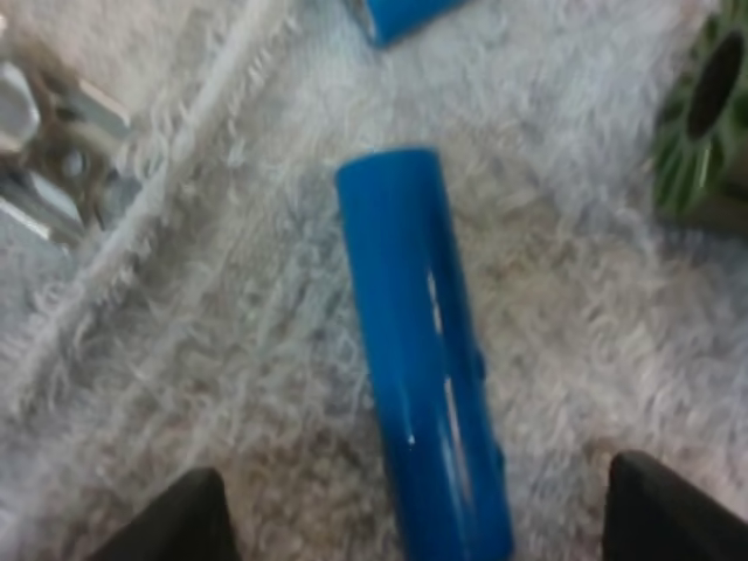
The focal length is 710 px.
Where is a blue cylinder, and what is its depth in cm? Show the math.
Pixel: (423, 351)
Opposite edges: (369, 371), (478, 349)
Size in pixels = sqrt((478 - 369)^2 + (371 - 349)^2) = 111 px
Actual size: about 1.8 cm
Depth = focal length * actual size / size in pixels = 710 * 1.8 / 111 = 11.5 cm
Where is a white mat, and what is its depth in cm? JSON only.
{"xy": [234, 386], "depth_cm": 12.4}
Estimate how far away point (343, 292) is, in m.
0.125
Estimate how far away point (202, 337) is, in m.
0.124
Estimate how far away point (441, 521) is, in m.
0.109
